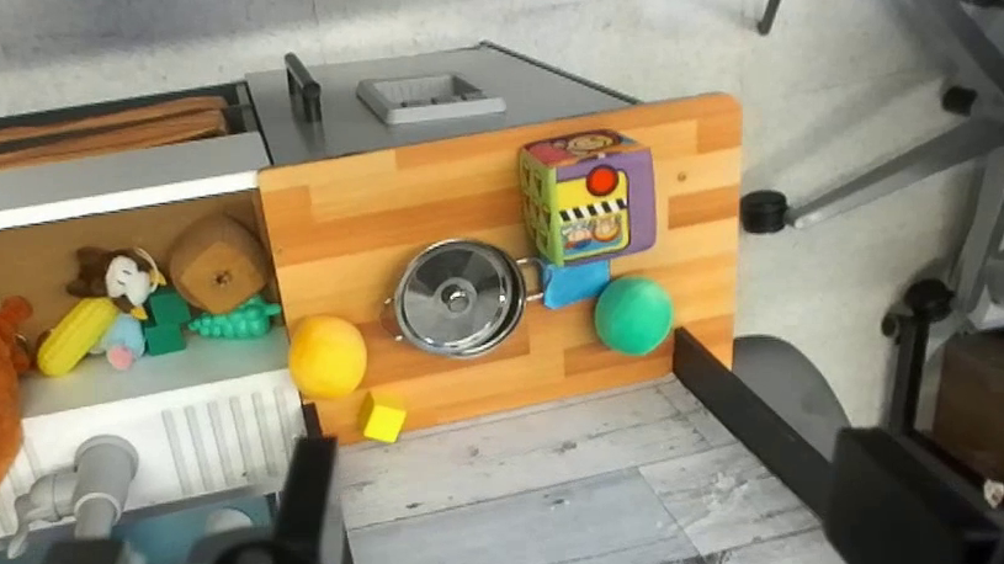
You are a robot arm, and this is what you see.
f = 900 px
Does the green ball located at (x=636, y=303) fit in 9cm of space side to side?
yep
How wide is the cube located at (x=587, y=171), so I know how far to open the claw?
10cm
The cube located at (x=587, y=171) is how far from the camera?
67cm
